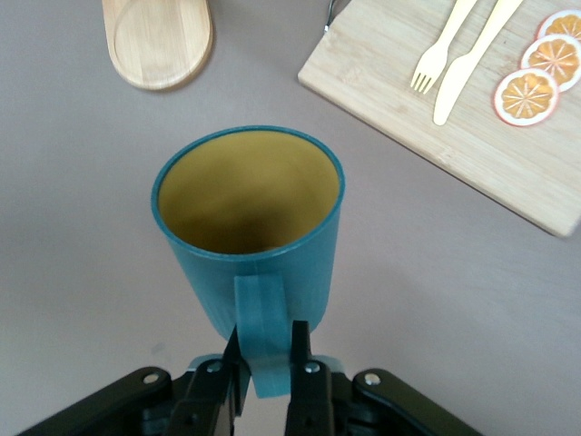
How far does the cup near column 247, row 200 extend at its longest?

Roughly 11.1 centimeters at its longest.

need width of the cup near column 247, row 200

It measures about 7.2 centimeters.

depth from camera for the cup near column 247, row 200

19.1 centimeters or so.

